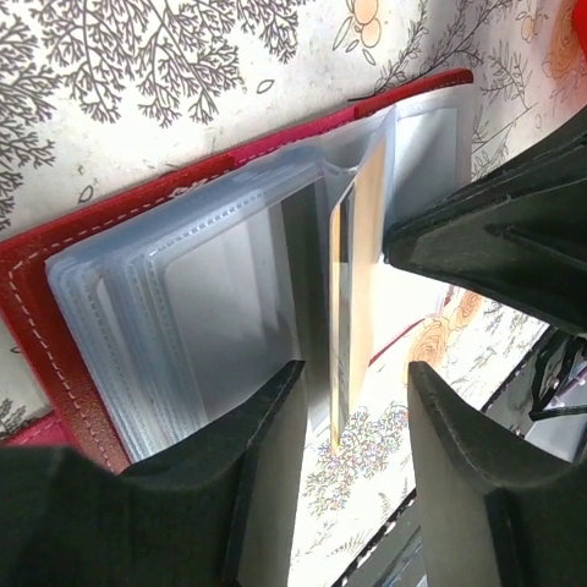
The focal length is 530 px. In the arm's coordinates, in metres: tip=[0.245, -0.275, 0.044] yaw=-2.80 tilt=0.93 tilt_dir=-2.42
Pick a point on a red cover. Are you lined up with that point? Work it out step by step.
Red cover: pixel (12, 274)
Spot straight below the gripper: (302, 335)
Gap right in the image ≈ -0.065 m
Gap up in the image ≈ 0.047 m
Image right, in the arm's axes = (cos(yaw), sin(yaw)) = (cos(-2.80), sin(-2.80)) = (-0.942, -0.335)
Image up, in the arm's axes = (-sin(yaw), cos(yaw)) = (0.335, -0.942)
Move = gap right · image right + gap up · image up = -0.065 · (-0.942, -0.335) + 0.047 · (0.335, -0.942) = (0.077, -0.022) m
Target = tip + move = (0.245, -0.275) + (0.077, -0.022) = (0.322, -0.297) m
Length of the move = √(0.077² + (-0.022)²) = 0.080 m
Lined up (within 0.02 m)? 0.080 ≥ 0.02, so no
